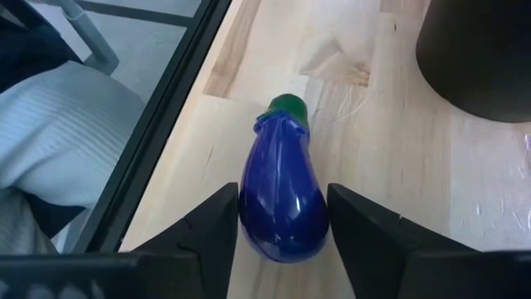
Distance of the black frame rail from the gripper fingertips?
7.9 centimetres
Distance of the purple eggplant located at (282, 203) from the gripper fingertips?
1.5 centimetres
